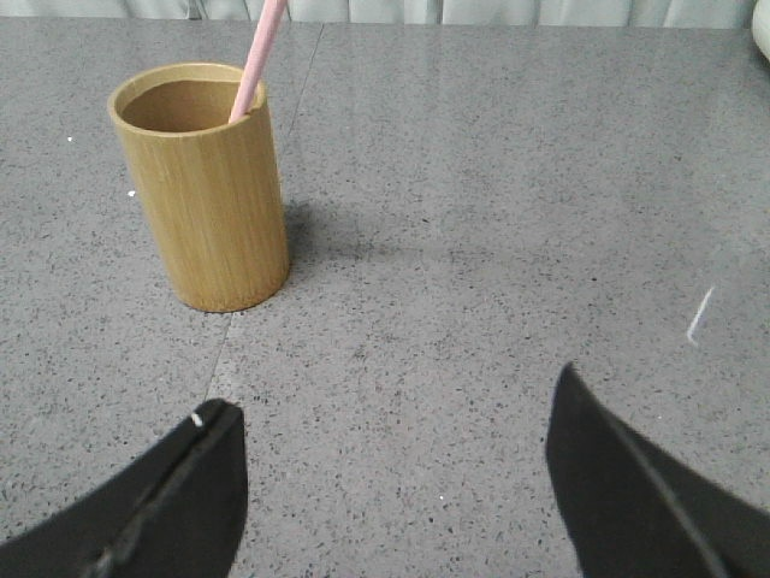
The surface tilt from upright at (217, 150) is 0 deg.
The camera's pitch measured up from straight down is 44 deg.
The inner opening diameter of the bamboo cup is 3.0 in.
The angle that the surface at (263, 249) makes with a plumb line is 2 deg.
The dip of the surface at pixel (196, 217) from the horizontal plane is 89 deg.
